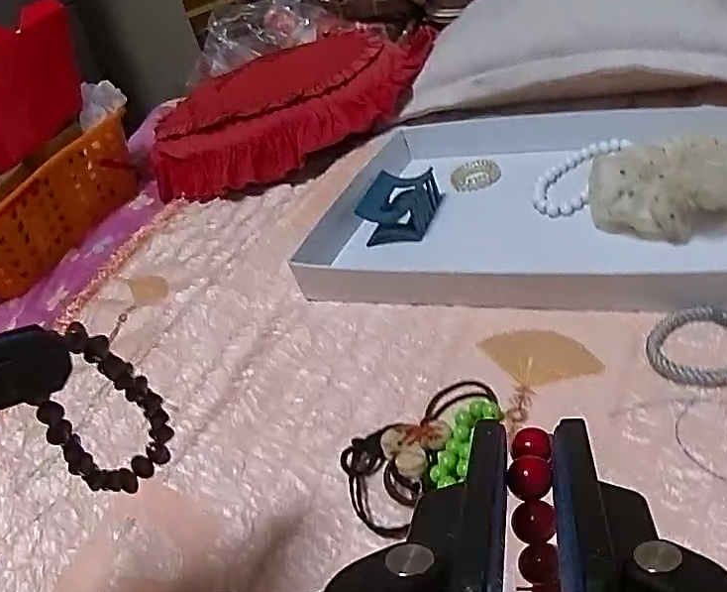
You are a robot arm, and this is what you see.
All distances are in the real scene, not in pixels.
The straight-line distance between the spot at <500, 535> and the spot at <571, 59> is 52.5 cm.
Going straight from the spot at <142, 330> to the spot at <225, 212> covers 17.7 cm.
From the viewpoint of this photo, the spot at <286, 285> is 47.9 cm away.
